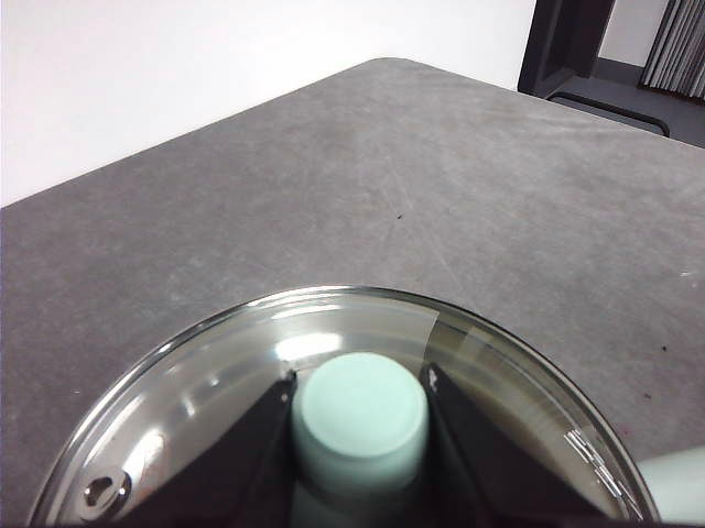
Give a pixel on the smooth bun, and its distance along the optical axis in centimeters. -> I don't see the smooth bun anywhere in the frame.
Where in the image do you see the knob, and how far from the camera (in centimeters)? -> (360, 424), 10.1 centimeters
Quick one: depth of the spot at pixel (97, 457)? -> 14.3 centimeters.
